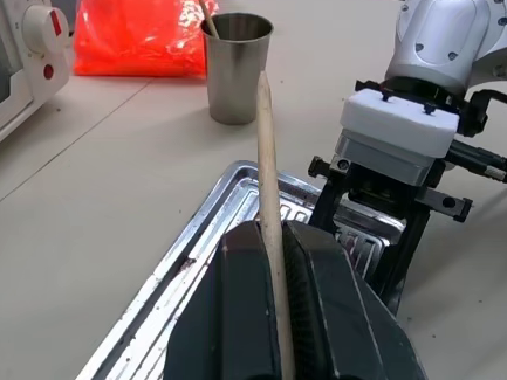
Prompt: In this image, is the cup at (x=237, y=67) narrower than 11 cm?
A. Yes
B. No
Response: A

Prompt: How far is the cup at (x=237, y=67) from the skewer at (x=268, y=208)?
A. 33 cm
B. 62 cm
Response: A

Prompt: What length does the cup at (x=237, y=67) have?
A. 43 cm
B. 17 cm
C. 27 cm
D. 11 cm
Response: D

